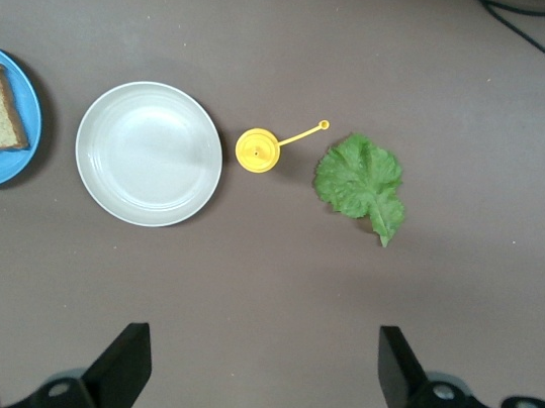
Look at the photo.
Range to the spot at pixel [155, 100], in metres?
0.541
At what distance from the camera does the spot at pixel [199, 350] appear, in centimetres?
62.9
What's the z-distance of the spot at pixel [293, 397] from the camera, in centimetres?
64.5
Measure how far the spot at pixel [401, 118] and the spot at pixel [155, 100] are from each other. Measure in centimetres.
34.8
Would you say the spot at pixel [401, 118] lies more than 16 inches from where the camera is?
yes
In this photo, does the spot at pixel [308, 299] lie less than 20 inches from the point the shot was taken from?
no
